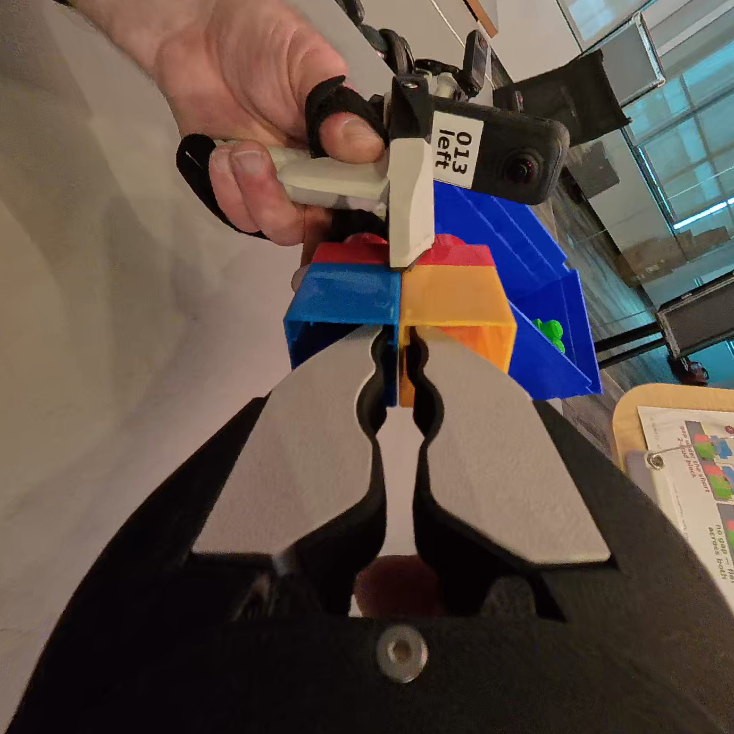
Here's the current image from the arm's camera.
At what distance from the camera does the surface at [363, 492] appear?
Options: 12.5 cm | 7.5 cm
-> 7.5 cm
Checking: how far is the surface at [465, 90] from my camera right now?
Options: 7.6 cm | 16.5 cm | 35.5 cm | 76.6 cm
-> 76.6 cm
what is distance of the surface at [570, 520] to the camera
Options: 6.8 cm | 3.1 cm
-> 6.8 cm
